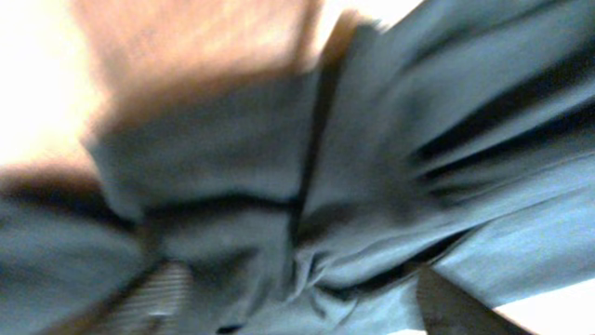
depth reading for pixel (397,319): 0.260 m.
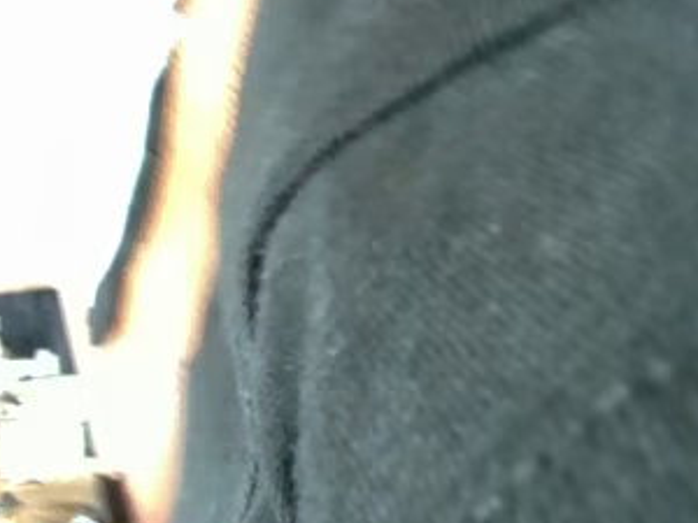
depth reading for pixel (154,24): 0.459 m.
